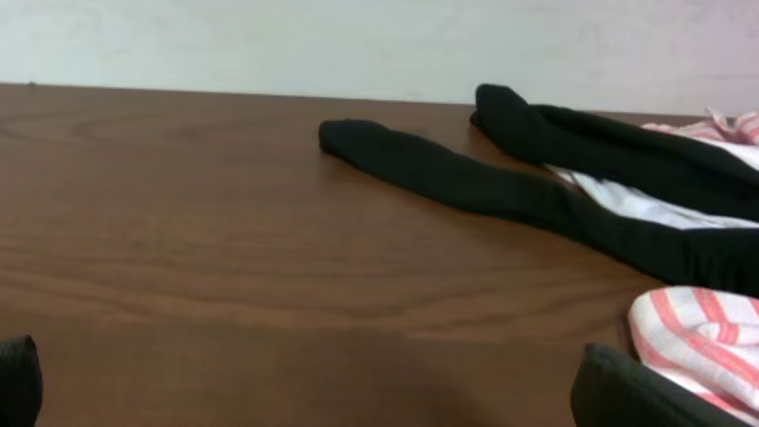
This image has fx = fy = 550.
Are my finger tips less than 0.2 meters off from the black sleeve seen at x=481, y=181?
no
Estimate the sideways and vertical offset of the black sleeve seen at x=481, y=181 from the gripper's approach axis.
right 0.139 meters, then down 0.108 meters
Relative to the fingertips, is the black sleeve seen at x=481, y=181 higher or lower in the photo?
higher
